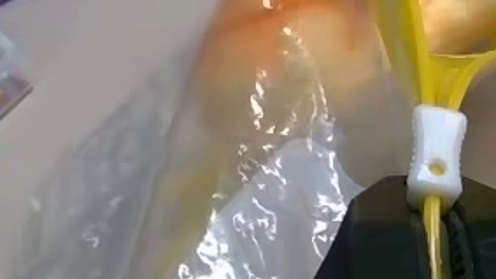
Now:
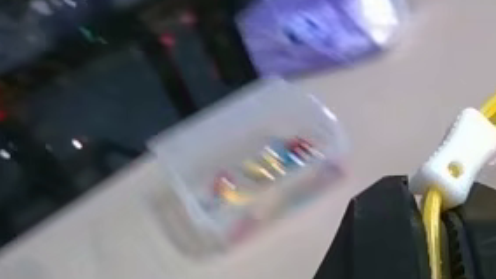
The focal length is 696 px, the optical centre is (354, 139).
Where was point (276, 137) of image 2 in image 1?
out of view
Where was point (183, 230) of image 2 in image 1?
out of view
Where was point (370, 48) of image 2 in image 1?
out of view
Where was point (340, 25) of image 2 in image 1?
out of view
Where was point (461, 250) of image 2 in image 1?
on the gripper
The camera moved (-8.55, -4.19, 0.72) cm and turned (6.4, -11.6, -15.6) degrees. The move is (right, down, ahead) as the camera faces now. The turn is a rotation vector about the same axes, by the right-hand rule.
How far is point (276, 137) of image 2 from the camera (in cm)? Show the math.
In image 1: out of view, so can't triangulate
Depth by eye ≈ 45.6 cm
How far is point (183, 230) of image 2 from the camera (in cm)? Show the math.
In image 1: out of view, so can't triangulate
Depth by eye ≈ 41.2 cm
